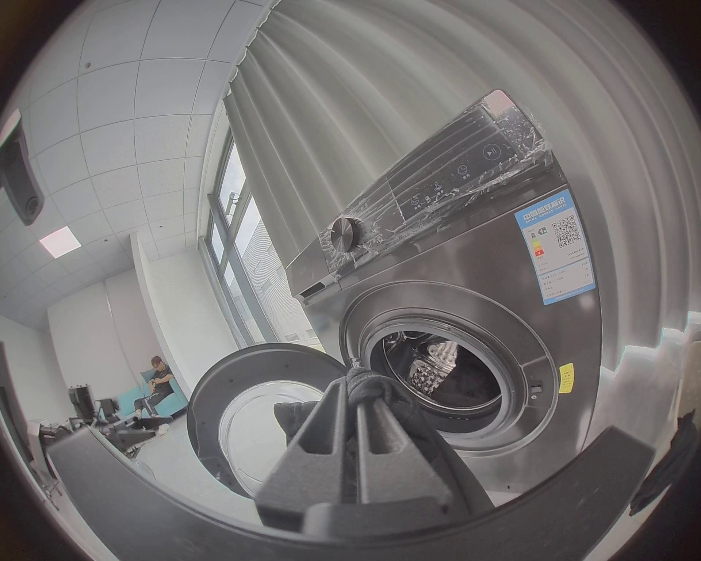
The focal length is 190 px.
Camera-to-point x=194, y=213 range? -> 2.51 metres
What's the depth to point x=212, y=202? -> 2.38 metres
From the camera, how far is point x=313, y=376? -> 0.41 metres
